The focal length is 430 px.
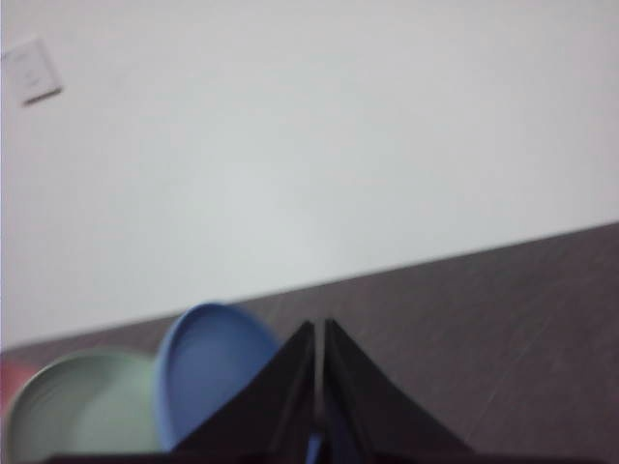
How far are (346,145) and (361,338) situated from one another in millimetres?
320

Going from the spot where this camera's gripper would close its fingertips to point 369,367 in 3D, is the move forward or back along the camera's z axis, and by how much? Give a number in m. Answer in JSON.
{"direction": "back", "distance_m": 0.031}

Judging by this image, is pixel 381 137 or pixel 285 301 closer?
pixel 381 137

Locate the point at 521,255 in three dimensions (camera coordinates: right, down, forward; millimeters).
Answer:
(328, 40, 703)

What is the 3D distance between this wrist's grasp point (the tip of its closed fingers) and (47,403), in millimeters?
402

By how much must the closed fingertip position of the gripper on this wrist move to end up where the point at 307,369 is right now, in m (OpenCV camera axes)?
(-0.003, 0.002, -0.025)

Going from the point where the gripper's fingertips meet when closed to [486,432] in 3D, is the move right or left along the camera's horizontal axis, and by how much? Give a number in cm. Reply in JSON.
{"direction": "right", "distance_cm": 15.6}

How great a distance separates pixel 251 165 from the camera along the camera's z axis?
769 millimetres

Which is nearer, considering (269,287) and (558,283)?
(558,283)

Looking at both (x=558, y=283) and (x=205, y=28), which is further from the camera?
(x=205, y=28)

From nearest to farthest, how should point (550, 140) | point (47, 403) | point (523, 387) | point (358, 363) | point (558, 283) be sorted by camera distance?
1. point (358, 363)
2. point (47, 403)
3. point (523, 387)
4. point (558, 283)
5. point (550, 140)

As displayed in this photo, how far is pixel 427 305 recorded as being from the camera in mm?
645

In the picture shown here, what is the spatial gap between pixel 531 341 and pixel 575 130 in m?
0.36

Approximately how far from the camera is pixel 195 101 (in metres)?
0.75

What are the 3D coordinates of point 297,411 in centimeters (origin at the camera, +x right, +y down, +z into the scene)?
(-0.4, 3.7, 8.9)

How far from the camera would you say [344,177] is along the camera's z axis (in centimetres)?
75.2

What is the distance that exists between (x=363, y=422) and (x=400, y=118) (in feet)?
2.24

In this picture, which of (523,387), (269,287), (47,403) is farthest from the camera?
(269,287)

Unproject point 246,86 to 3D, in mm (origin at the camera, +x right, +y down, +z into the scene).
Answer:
(-118, -240, 728)

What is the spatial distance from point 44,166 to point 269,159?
43.3 centimetres

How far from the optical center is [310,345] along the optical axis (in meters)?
0.11

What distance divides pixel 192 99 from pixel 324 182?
0.869 ft

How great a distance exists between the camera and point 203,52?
72.1cm

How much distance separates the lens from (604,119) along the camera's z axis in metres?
0.66

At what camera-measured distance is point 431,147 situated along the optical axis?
0.71 metres

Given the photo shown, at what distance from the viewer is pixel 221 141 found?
0.76 m

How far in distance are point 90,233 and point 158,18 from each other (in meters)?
0.42
